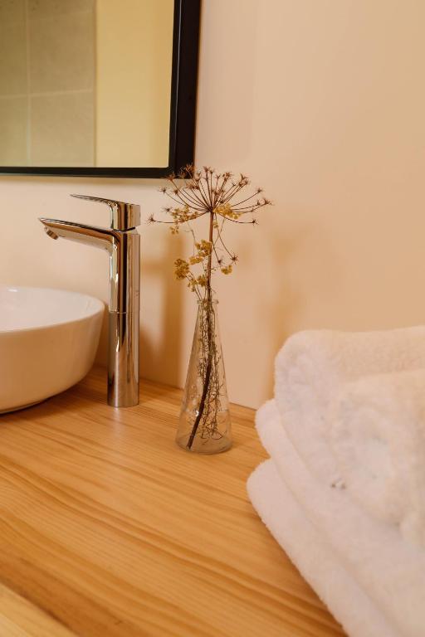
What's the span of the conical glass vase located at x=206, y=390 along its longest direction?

20.2cm

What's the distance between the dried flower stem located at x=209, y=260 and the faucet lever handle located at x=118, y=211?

18.2cm

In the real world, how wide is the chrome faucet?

4.1cm

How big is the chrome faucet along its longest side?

30.5cm

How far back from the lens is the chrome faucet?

107.2cm

